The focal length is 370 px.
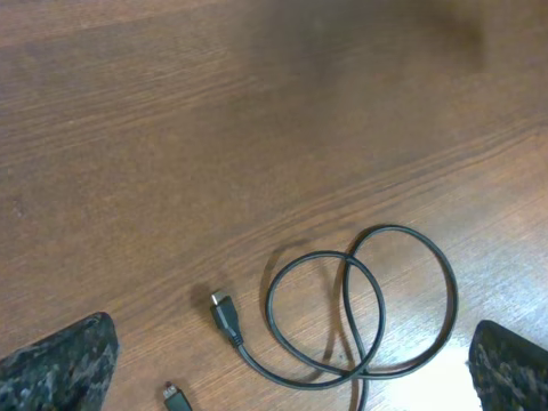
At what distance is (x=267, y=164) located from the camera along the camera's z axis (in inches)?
14.52

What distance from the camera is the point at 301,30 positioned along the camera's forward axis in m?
0.413

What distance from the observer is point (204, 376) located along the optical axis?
1.033ft

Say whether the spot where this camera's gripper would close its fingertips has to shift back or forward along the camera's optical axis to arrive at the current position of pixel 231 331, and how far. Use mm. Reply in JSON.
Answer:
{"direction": "forward", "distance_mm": 224}

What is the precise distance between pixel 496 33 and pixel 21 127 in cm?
57.0

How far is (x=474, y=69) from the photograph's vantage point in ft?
1.520

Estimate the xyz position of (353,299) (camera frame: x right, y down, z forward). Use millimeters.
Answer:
(78, 92, 358)

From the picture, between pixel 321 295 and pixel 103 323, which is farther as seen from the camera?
pixel 321 295

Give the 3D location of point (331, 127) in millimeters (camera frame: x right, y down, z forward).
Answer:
(62, -84, 395)

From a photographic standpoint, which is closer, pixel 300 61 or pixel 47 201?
pixel 47 201

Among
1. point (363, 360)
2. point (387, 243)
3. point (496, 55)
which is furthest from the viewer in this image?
point (496, 55)

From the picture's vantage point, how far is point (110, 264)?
12.52 inches

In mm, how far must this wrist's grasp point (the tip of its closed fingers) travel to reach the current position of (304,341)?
262

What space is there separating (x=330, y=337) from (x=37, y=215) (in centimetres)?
27.4

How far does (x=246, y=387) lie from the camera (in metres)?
0.320

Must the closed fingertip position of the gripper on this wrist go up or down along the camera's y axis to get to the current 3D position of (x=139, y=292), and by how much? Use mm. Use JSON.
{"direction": "down", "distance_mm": 39}

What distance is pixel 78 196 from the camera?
12.76 inches

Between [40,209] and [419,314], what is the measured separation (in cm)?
36.2

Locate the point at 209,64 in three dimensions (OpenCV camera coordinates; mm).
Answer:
(-64, -142, 378)

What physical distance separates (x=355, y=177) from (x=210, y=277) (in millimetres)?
179

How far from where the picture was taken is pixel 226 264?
1.112 feet

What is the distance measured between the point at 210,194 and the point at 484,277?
313mm

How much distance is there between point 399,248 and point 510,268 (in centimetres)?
14.9

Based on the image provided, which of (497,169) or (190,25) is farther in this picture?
(497,169)

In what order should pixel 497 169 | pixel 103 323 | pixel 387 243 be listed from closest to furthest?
pixel 103 323 → pixel 387 243 → pixel 497 169

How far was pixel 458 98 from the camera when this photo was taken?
44.5 centimetres

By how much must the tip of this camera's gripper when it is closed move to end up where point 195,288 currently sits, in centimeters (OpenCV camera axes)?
(-7.4, 3.8, 23.4)
